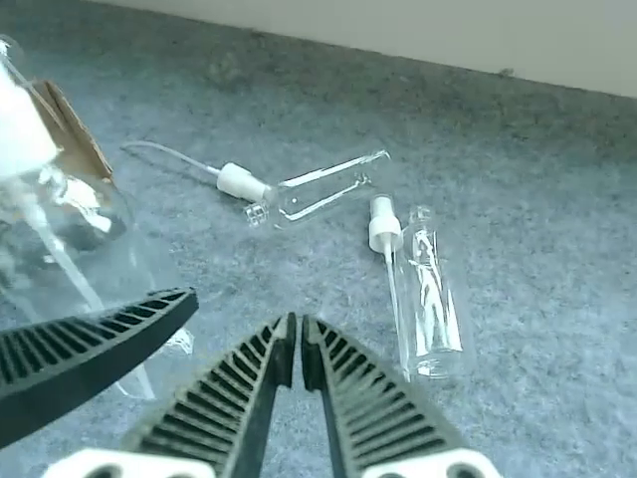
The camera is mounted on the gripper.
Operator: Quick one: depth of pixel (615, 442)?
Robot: 24.1 cm
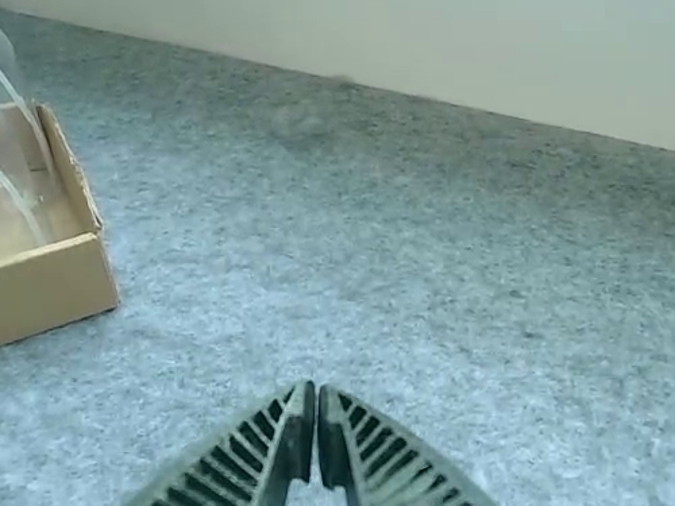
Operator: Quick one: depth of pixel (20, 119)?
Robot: 33.8 cm
